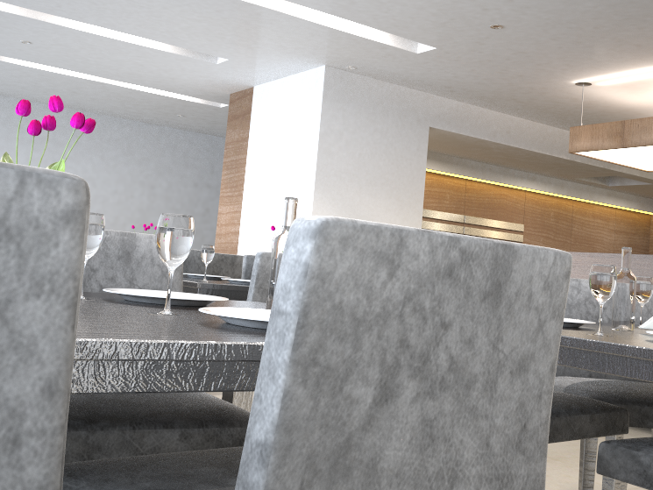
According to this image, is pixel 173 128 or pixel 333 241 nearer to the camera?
pixel 333 241

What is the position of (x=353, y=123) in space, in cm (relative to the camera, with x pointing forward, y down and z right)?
(689, -109, 24)

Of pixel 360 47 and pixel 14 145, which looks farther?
pixel 14 145

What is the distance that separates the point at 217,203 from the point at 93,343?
10.6 m

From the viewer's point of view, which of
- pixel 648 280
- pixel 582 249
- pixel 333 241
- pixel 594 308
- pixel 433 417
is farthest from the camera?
pixel 582 249

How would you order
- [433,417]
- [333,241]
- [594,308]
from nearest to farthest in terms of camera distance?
1. [333,241]
2. [433,417]
3. [594,308]

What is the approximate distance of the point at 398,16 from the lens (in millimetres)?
5258

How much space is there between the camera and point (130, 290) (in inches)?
55.7

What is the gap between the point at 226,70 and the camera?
7.21 meters

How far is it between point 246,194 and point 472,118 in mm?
2390

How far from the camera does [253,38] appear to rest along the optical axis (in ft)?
20.0

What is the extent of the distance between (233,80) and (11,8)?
222 centimetres

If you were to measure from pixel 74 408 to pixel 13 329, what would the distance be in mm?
872

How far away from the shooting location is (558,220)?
10.4 metres

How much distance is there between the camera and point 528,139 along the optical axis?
819cm

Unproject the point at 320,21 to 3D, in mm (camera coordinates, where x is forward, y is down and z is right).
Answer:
(5582, -1634, -45)

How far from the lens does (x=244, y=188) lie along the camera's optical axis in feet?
25.4

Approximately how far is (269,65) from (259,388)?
21.2 feet

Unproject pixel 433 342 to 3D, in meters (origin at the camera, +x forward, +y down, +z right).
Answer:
(0.74, 0.09, 0.10)

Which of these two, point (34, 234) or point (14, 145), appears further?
point (14, 145)

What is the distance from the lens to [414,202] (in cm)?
731

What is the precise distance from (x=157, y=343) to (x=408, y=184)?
260 inches

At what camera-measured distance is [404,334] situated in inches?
27.9
